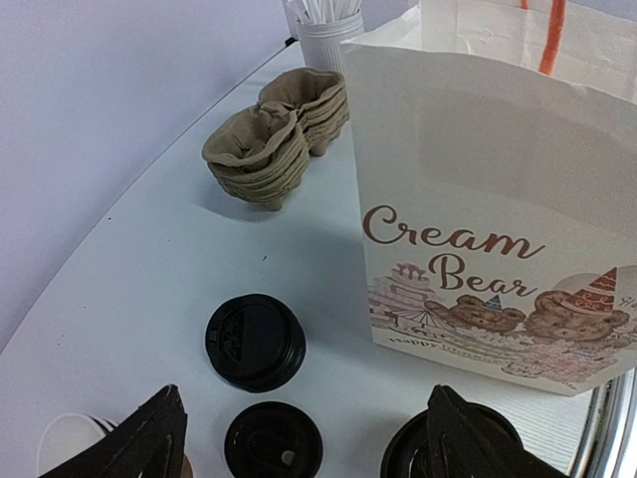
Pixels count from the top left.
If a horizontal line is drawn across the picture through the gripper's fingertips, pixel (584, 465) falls below it.
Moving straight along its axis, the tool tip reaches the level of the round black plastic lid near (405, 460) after 1.0 inches.
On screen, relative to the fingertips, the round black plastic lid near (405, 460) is lower.
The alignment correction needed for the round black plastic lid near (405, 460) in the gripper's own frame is 2.2 inches to the right and 3.8 inches down.
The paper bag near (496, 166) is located 4.0 inches from the end effector's fingertips.
